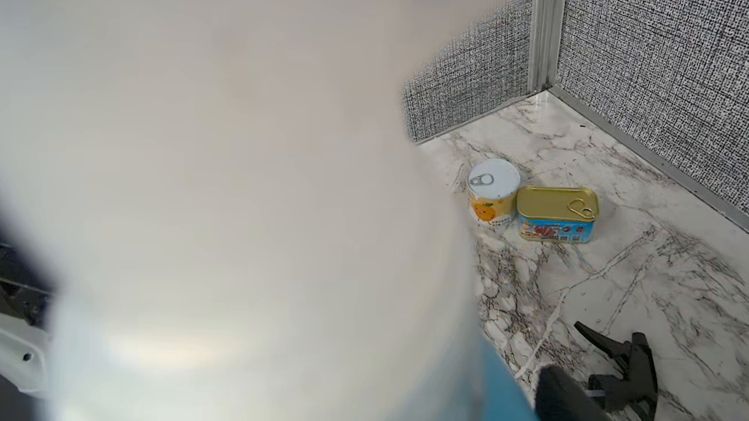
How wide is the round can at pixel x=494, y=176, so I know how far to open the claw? Roughly 63 millimeters
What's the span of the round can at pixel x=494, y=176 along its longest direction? Roughly 93 millimeters
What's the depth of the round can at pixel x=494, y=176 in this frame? Roughly 559 millimeters
